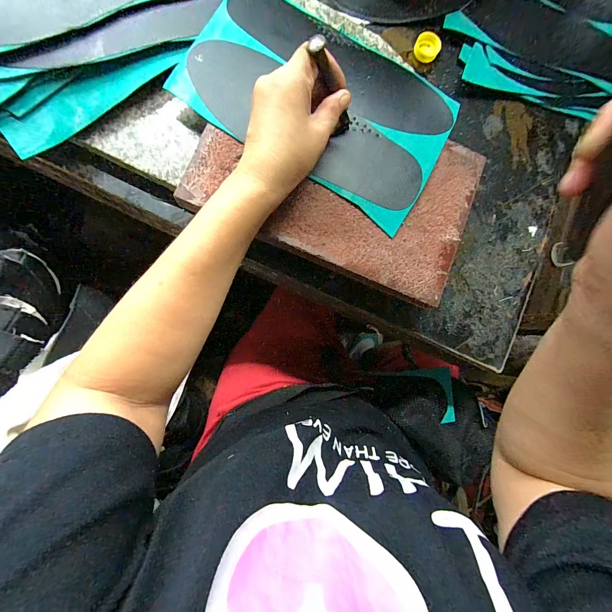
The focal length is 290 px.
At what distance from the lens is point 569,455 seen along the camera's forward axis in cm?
22.9

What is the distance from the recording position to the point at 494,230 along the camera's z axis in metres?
0.360

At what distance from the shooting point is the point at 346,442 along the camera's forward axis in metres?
0.316

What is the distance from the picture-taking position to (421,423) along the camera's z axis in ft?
1.373

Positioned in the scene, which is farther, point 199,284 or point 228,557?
point 199,284

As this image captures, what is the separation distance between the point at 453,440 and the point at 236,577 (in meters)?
0.352

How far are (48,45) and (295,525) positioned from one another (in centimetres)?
45.4

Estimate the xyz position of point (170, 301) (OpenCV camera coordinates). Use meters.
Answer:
(-0.105, -0.004, 0.227)

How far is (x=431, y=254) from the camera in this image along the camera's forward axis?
30.4 cm

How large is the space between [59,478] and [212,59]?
362 mm

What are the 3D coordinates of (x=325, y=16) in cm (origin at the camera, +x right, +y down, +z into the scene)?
(2.2, -32.9, 33.4)

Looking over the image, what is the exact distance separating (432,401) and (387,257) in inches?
9.71

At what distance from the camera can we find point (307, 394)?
0.400 metres

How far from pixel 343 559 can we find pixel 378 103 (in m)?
0.399

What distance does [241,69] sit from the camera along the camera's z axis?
0.292 meters

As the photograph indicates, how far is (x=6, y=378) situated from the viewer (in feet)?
1.062

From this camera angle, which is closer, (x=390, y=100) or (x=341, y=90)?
(x=341, y=90)

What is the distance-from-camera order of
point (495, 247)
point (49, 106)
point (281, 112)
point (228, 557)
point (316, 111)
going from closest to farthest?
point (228, 557) < point (281, 112) < point (316, 111) < point (49, 106) < point (495, 247)

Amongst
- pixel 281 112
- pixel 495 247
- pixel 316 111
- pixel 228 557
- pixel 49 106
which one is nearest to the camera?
pixel 228 557

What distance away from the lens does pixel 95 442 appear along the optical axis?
0.184 m

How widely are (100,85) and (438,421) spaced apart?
1.817 feet

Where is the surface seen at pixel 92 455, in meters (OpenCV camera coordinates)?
(-0.128, 0.090, 0.176)

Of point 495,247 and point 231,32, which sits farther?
point 495,247
